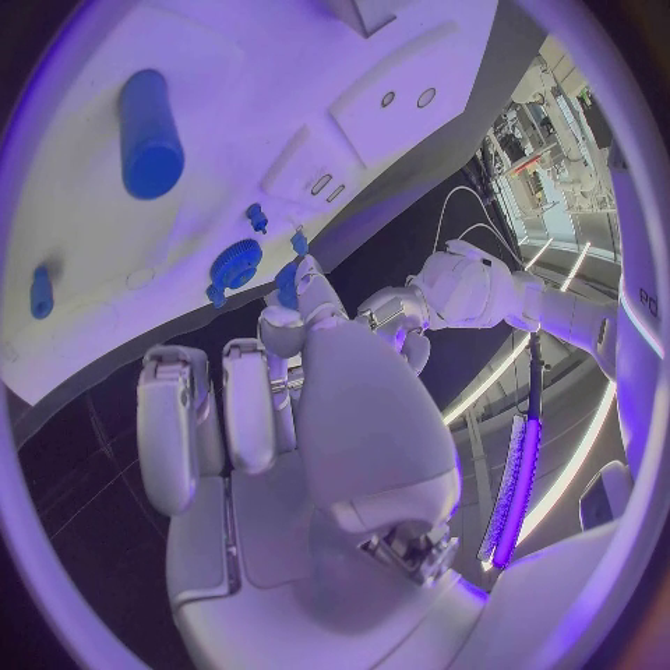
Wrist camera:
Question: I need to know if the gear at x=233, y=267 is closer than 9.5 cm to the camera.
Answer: no

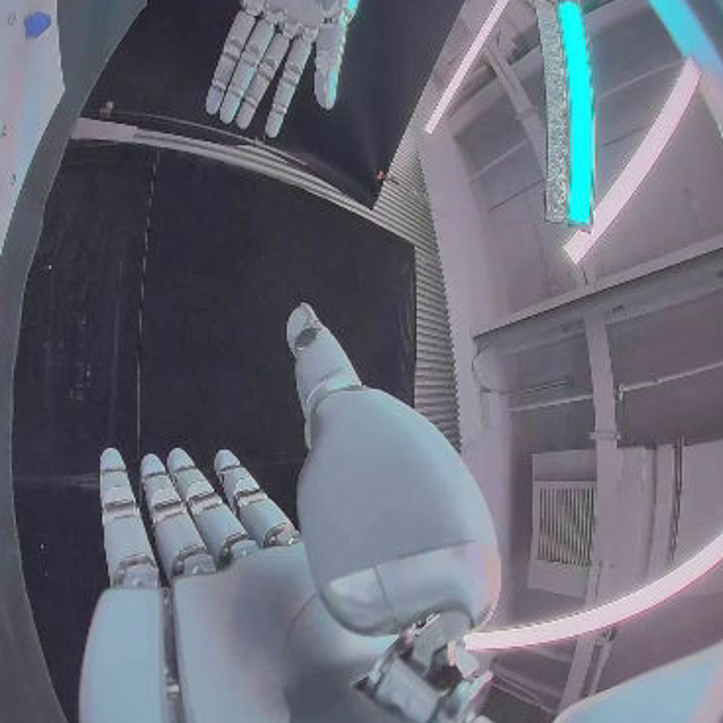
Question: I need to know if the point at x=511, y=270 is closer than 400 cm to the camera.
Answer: yes

